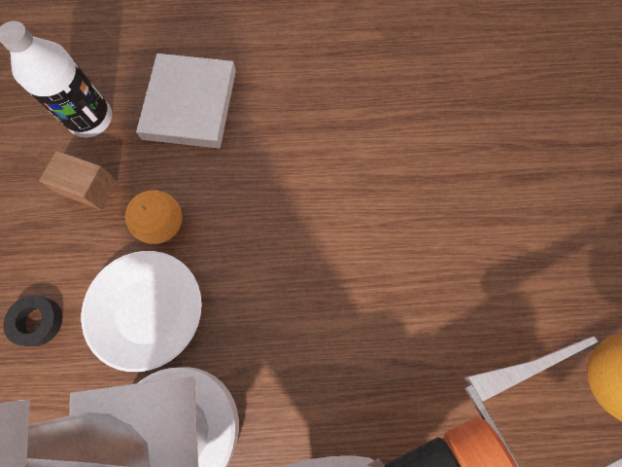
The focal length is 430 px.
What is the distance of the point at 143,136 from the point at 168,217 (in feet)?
0.493

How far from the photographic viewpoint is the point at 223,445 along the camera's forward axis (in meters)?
0.465

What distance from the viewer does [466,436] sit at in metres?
0.372

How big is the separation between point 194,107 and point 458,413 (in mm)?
519

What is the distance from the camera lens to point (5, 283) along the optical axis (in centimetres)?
55.1

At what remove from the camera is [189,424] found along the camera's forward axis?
37.0 centimetres

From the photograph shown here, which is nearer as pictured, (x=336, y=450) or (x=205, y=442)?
(x=205, y=442)

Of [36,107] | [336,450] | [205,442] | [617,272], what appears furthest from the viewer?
[36,107]

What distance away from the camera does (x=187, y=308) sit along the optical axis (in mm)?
531

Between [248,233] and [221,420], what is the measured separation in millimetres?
227

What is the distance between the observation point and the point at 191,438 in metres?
0.371

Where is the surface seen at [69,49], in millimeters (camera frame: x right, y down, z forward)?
(-366, -279, 651)

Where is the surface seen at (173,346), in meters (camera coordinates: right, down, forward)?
(-0.164, 0.135, 0.513)

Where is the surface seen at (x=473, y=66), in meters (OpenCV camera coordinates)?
(0.242, -0.248, 0.640)

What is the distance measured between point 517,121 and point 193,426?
0.569 metres

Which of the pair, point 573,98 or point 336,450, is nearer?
point 336,450

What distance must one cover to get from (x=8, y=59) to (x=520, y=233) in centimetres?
78.1

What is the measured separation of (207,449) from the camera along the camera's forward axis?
46.4 centimetres

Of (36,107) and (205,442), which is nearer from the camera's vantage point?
(205,442)

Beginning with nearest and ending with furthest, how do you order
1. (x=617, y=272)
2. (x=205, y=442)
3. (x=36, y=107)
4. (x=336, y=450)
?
(x=205, y=442) → (x=336, y=450) → (x=617, y=272) → (x=36, y=107)

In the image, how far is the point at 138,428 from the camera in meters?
0.337

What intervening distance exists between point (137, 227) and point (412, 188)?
0.357m

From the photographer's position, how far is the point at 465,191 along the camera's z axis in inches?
23.00
